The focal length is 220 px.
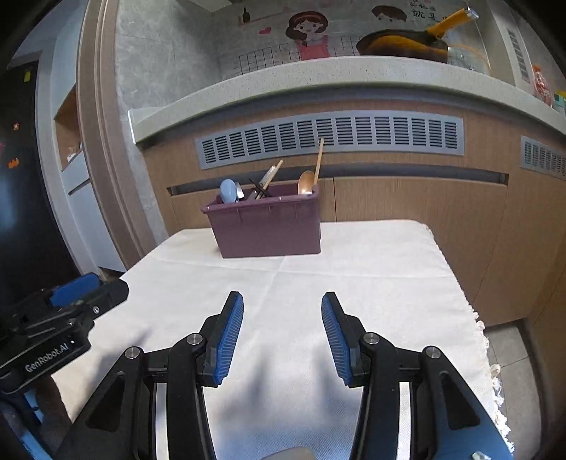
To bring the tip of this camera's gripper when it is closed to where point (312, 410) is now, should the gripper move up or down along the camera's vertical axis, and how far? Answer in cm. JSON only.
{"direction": "down", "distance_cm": 10.7}

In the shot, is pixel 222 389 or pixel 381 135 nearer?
pixel 222 389

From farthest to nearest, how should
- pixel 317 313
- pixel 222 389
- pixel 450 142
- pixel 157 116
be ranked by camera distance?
pixel 157 116, pixel 450 142, pixel 317 313, pixel 222 389

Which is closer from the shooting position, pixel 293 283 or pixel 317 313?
pixel 317 313

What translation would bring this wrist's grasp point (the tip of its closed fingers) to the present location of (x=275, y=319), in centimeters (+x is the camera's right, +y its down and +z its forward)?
(-0.9, 5.7, 11.6)

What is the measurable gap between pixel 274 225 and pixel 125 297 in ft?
0.790

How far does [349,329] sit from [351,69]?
15.54 inches

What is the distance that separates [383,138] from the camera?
344mm

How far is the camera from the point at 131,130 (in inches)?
17.24

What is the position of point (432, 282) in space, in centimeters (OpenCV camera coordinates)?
(20.5, 5.7, 24.1)

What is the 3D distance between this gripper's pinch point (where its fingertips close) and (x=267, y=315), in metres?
0.136

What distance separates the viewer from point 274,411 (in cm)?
14.5

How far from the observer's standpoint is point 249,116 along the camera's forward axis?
393 millimetres

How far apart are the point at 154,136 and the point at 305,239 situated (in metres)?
0.487

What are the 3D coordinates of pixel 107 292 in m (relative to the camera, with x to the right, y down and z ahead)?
(-0.124, 0.037, 0.115)

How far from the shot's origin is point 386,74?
0.862ft

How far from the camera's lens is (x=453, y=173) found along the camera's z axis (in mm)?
331

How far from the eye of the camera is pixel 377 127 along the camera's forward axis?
337 millimetres

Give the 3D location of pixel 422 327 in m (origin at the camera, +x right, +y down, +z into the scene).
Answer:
(0.154, 0.095, 0.188)

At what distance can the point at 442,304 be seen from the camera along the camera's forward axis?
0.204 metres

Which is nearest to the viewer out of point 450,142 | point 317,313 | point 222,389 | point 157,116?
point 222,389

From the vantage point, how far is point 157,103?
20.02 inches

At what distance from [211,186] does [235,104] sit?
21.1 cm

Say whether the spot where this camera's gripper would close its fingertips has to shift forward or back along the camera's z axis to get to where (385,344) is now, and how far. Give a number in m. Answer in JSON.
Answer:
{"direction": "back", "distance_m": 0.060}

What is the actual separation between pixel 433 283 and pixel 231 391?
274 millimetres

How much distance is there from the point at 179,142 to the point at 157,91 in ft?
0.919

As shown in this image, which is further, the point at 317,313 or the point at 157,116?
the point at 157,116
